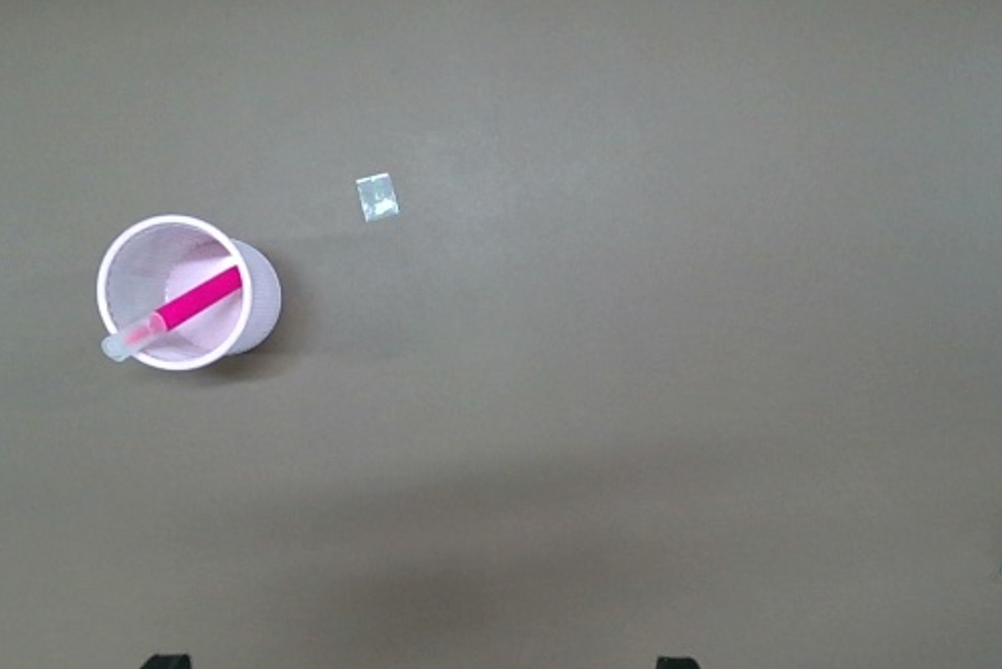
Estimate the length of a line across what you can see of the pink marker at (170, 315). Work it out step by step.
Physical size ≈ 9.8 cm
Edges: (108, 353), (239, 274)
Apparent size = √((239 - 108)² + (353 - 274)²) = 153 px
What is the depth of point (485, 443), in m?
0.561
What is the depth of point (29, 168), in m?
0.530
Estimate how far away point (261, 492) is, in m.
0.561
